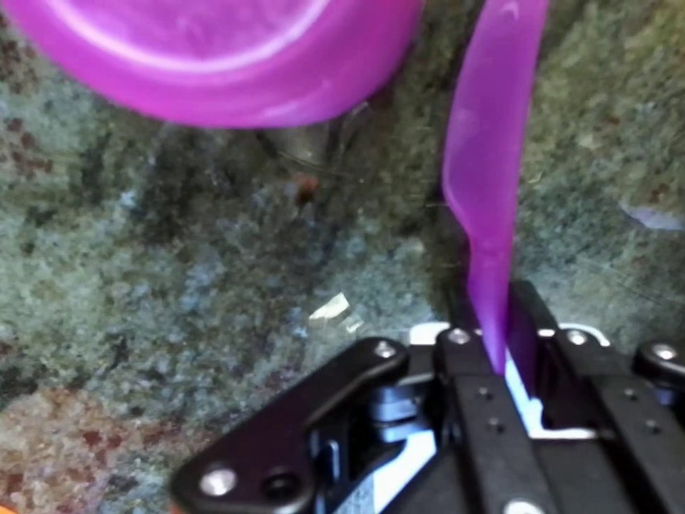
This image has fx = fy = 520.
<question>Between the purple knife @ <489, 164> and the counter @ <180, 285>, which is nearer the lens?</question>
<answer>the purple knife</answer>
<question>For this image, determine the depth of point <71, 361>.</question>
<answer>roughly 19 centimeters</answer>
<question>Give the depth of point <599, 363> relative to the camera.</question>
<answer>roughly 11 centimeters</answer>
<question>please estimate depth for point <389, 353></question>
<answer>roughly 12 centimeters</answer>
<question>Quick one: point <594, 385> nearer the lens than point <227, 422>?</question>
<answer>yes</answer>
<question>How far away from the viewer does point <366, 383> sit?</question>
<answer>roughly 11 centimeters</answer>
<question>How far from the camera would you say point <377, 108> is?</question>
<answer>roughly 15 centimeters</answer>
